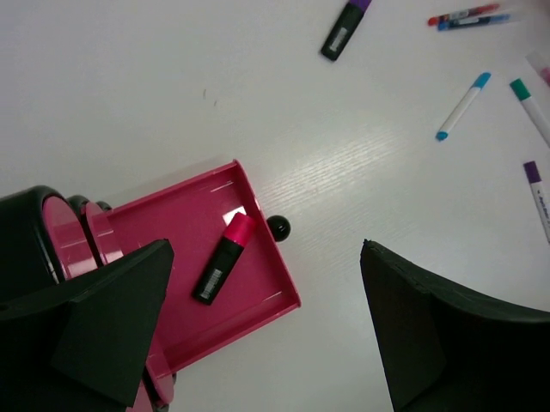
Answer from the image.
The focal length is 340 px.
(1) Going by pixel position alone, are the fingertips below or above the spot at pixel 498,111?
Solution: below
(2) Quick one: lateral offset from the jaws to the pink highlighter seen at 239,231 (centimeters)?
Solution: 3.5 to the left
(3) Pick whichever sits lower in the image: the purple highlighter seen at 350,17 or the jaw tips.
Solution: the jaw tips
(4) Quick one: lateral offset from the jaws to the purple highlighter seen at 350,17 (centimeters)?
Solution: 10.1 to the right
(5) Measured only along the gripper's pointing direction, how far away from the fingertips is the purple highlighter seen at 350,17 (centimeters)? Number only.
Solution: 37.5
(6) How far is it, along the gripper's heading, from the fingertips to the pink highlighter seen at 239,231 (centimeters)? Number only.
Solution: 13.6
